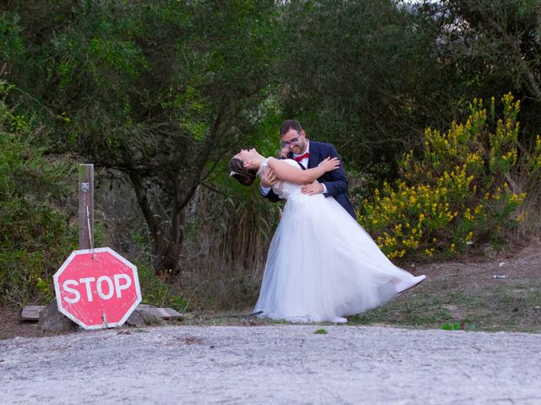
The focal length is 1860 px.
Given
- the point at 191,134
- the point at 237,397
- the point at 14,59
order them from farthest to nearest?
the point at 191,134
the point at 14,59
the point at 237,397

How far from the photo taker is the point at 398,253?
28.0 metres

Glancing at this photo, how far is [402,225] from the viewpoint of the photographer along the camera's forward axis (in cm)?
2864

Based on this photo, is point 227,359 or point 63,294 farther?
point 63,294

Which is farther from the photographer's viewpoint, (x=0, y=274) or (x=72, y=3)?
(x=72, y=3)

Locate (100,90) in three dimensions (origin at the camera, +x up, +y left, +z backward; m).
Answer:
(1.63, 2.49, -27.17)

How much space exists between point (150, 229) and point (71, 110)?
34.6 feet

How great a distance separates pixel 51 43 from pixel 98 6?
1094mm

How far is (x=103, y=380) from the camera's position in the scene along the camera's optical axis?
40.6 feet

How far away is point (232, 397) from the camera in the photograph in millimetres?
10798

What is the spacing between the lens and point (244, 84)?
31.4 meters

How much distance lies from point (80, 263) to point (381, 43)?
15676 millimetres

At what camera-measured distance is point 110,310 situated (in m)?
17.8

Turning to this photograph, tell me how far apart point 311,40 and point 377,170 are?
3.01m

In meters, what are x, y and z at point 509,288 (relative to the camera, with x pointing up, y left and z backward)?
(-1.06, -2.95, -22.97)

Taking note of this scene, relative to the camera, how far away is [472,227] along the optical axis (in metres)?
28.0

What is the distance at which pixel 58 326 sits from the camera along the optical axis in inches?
716

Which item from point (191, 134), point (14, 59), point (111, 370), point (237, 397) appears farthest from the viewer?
point (191, 134)

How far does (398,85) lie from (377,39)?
47.1 inches

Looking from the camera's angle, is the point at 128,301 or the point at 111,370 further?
the point at 128,301

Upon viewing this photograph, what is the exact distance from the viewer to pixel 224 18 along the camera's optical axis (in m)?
29.7

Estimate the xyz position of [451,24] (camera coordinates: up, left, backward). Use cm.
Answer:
(320, -326, -3346)

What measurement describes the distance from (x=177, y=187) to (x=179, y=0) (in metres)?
7.78
